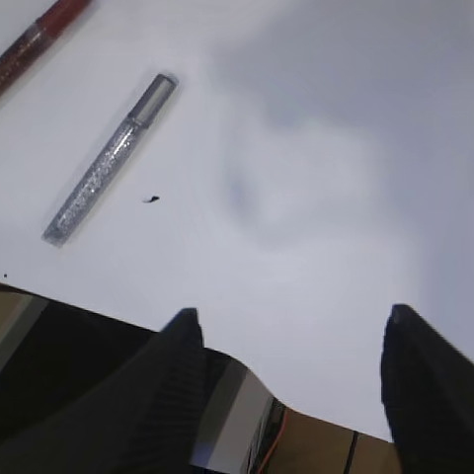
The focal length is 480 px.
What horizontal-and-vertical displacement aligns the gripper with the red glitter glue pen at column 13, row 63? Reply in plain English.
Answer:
0.160 m to the left and 0.037 m up to line up with the red glitter glue pen at column 13, row 63.
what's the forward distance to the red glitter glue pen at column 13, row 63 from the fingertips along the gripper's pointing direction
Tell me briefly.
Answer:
0.206 m forward.
